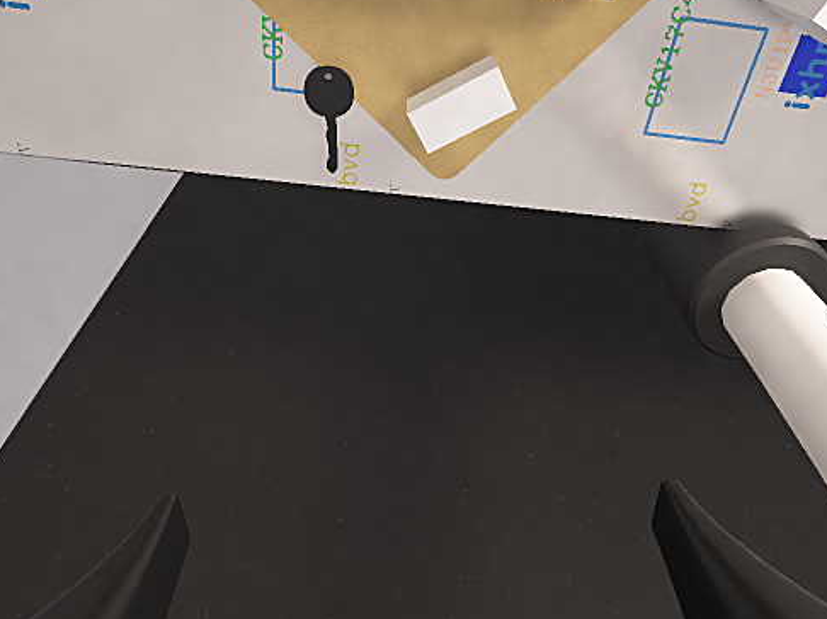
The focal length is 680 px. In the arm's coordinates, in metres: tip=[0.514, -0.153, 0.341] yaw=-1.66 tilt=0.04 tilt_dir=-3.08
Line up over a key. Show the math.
Key: at (329, 102)
Going straight down, the gripper lands at: (408, 116)
Error right in the image ≈ -0.041 m
Error up in the image ≈ 0.000 m
Image right, in the arm's axes = (cos(yaw), sin(yaw)) = (cos(-1.66), sin(-1.66)) = (-0.089, -0.996)
Image up, in the arm's axes = (-sin(yaw), cos(yaw)) = (0.996, -0.089)
Move = error right × image right + error up × image up = -0.041 × (-0.089, -0.996) + 0.000 × (0.996, -0.089) = (0.004, 0.041) m
New position = tip + move = (0.514, -0.153) + (0.004, 0.041) = (0.518, -0.112) m
Distance to move = √(0.004² + 0.041²) = 0.041 m
Lined up before moving (within 0.02 m)? 0.041 ≥ 0.02, so no
